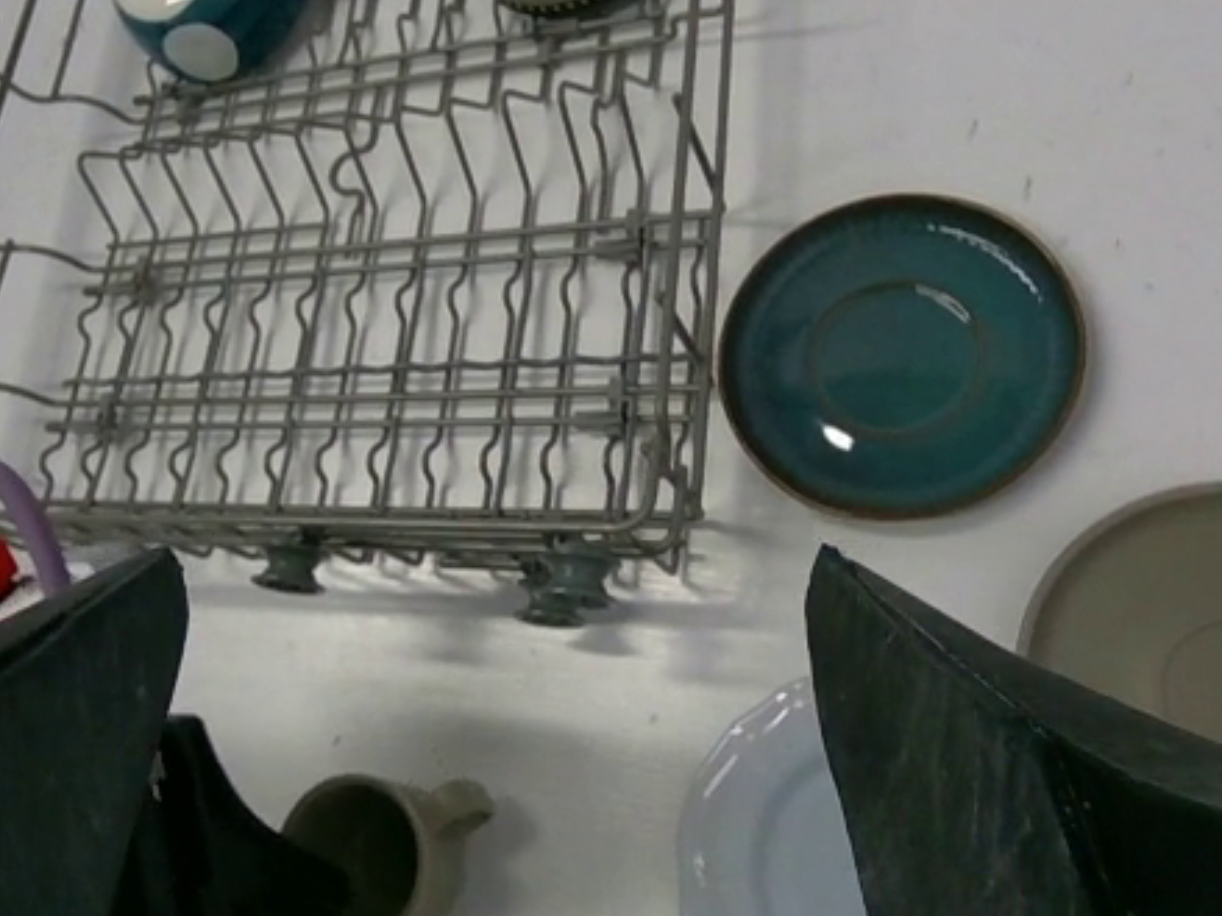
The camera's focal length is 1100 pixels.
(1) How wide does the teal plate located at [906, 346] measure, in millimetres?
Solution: For the teal plate located at [906, 346], the width is 138 millimetres.
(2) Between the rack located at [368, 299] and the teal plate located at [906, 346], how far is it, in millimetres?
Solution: The direct distance between the teal plate located at [906, 346] and the rack located at [368, 299] works out to 264 millimetres.
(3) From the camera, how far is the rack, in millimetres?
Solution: The camera is separated from the rack by 559 millimetres.
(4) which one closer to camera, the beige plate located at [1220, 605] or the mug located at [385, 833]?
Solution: Between the beige plate located at [1220, 605] and the mug located at [385, 833], the one more in the foreground is the beige plate.
